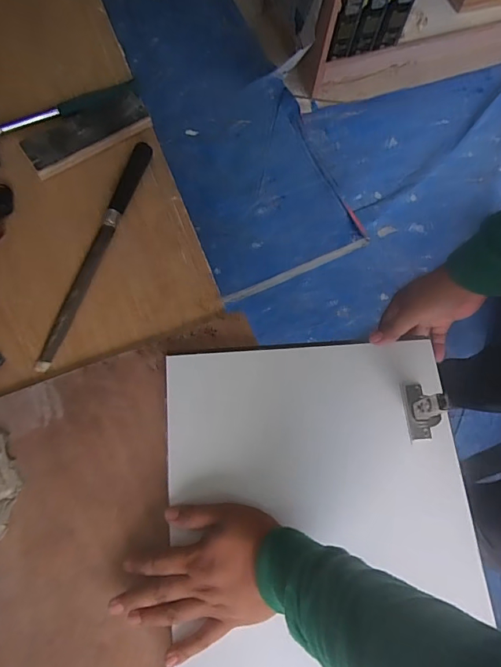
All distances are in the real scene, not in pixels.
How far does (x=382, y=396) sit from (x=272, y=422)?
0.131m

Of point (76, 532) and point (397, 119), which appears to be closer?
point (76, 532)

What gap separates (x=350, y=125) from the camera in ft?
4.694

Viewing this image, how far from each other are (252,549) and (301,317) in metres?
0.866

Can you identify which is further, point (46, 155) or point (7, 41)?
point (7, 41)

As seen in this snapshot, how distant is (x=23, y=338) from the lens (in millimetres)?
519

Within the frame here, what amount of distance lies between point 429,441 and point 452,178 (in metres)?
1.208

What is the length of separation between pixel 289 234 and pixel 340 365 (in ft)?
2.853

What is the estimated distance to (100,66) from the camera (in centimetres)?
65.5

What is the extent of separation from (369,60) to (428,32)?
25.4 centimetres

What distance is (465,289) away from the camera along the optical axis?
18.17 inches

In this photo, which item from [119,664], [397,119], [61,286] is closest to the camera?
[119,664]

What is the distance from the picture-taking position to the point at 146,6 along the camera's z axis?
5.084 feet

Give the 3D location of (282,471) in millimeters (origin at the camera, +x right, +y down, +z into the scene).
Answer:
(34, 150, 470)

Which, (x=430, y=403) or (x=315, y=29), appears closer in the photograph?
(x=430, y=403)

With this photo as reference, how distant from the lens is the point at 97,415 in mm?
489

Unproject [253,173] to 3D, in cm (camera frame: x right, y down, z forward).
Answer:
(0.8, -50.7, 136.3)

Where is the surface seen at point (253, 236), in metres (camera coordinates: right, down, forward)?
(0.008, -0.289, 1.288)

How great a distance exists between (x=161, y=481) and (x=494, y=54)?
1.858m

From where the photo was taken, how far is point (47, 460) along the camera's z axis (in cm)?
46.7

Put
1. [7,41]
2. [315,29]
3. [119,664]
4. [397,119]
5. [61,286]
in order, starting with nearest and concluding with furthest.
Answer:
[119,664], [61,286], [7,41], [315,29], [397,119]

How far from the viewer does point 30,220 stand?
0.566 metres

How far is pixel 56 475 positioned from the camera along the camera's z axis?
18.24 inches
